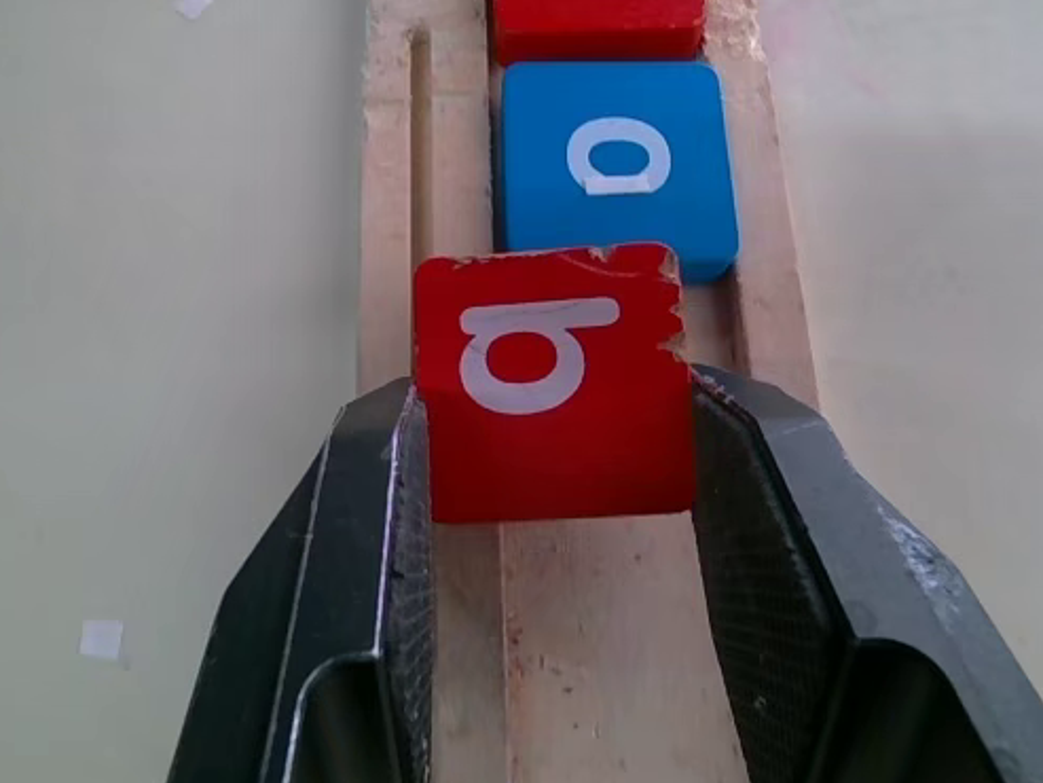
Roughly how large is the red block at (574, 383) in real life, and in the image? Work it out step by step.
True size ≈ 3.0 cm
Endpoints: (423, 395), (688, 375)
Size in the image = √((688 - 423)² + (395 - 375)²) = 266 px
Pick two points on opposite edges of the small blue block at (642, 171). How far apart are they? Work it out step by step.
True size ≈ 3.1 cm
Endpoints: (504, 171), (730, 171)
Size in the image = 730 - 504 = 226 px
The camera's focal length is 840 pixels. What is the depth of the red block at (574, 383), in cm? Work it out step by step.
Distance from the camera = focal length × true size / size in the image = 840 × 3.0 / 266 = 9.5 cm
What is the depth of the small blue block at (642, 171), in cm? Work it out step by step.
Distance from the camera = focal length × true size / size in the image = 840 × 3.1 / 226 = 11.5 cm
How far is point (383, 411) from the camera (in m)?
0.090
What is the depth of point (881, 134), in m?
0.123
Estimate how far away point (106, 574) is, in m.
0.107
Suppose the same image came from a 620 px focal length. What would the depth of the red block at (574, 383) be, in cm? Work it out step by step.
Distance from the camera = focal length × true size / size in the image = 620 × 3.0 / 266 = 7.0 cm
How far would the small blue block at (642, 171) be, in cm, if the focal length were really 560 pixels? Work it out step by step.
Distance from the camera = focal length × true size / size in the image = 560 × 3.1 / 226 = 7.7 cm
